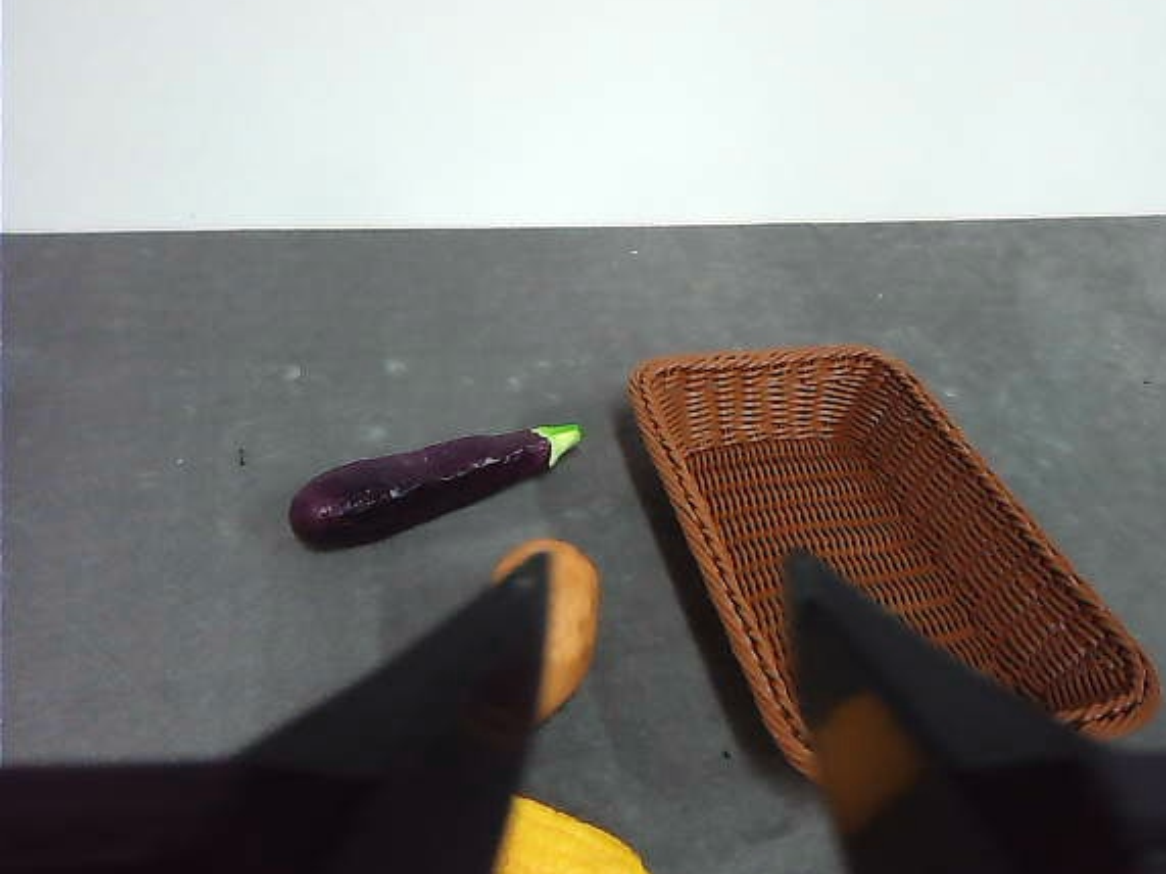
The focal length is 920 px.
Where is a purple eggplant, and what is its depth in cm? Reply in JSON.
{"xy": [360, 503], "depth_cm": 48.6}
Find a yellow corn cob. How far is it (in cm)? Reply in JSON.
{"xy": [546, 846], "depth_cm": 35.2}
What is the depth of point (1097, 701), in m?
0.446
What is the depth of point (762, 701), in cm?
39.7
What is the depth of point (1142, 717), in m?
0.425
